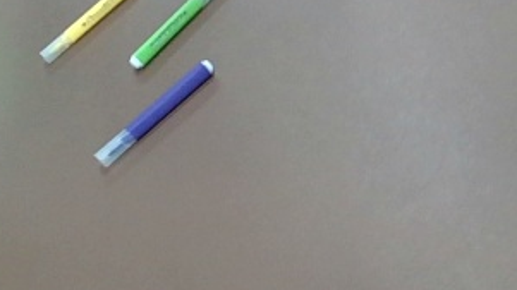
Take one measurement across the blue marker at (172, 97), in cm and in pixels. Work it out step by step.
Physical span ≈ 13.3 cm
Edges: (100, 162), (212, 63)
Span in pixels = √((212 - 100)² + (162 - 63)²) = 149 px
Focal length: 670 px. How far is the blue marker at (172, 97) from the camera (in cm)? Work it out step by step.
Depth = focal length × physical span / span in pixels = 670 × 13.3 / 149 = 59.8 cm
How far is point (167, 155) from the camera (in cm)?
56.4
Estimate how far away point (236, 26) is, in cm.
65.0
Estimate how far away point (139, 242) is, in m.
0.51
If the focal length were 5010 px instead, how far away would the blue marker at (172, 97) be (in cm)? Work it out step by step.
Depth = focal length × physical span / span in pixels = 5010 × 13.3 / 149 = 447.2 cm
